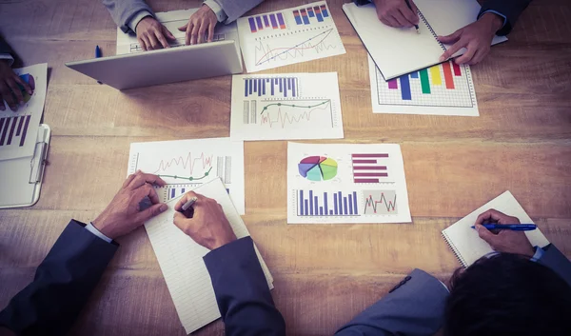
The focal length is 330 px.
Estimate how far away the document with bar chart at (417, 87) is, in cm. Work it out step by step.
Endpoints: (370, 84), (474, 88)
Actual size: about 32.4 cm
Size in pixels = sqrt((474 - 370)^2 + (88 - 84)^2) = 104 px
Distance from the camera = focal length * actual size / size in pixels = 330 * 32.4 / 104 = 102.8 cm
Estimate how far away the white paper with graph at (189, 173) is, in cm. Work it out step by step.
Endpoints: (127, 174), (244, 174)
Actual size: about 34.0 cm
Size in pixels = 244 - 127 = 117 px
Distance from the camera = focal length * actual size / size in pixels = 330 * 34.0 / 117 = 95.9 cm
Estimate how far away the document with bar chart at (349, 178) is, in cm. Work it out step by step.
Endpoints: (287, 183), (406, 183)
Actual size: about 33.4 cm
Size in pixels = 406 - 287 = 119 px
Distance from the camera = focal length * actual size / size in pixels = 330 * 33.4 / 119 = 92.6 cm
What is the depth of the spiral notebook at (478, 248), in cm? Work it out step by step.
Endpoints: (458, 259), (528, 215)
Actual size: about 22.0 cm
Size in pixels = sqrt((528 - 458)^2 + (259 - 215)^2) = 83 px
Distance from the camera = focal length * actual size / size in pixels = 330 * 22.0 / 83 = 87.5 cm
